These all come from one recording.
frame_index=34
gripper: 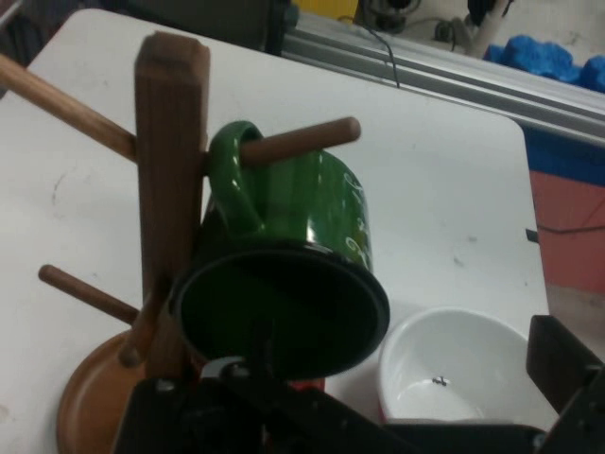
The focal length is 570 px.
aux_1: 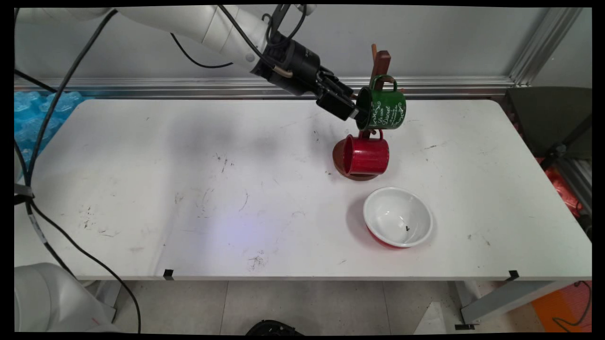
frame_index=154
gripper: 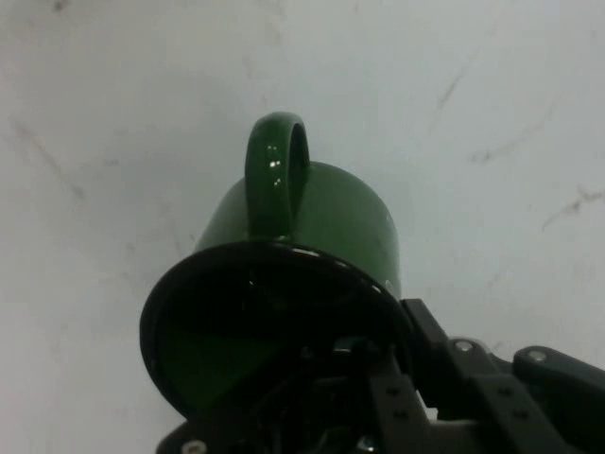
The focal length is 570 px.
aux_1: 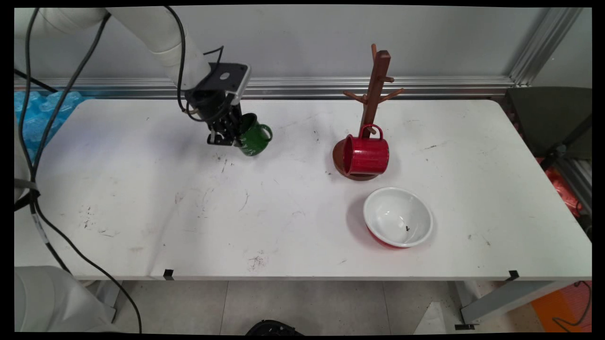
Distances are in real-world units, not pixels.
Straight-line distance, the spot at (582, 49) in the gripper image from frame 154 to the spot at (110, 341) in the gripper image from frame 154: 0.29 metres.
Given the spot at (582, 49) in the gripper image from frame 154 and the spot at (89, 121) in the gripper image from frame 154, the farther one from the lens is the spot at (89, 121) in the gripper image from frame 154.
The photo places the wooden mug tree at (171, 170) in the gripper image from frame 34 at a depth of 0.21 metres.
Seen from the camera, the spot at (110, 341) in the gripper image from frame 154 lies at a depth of 0.33 metres.
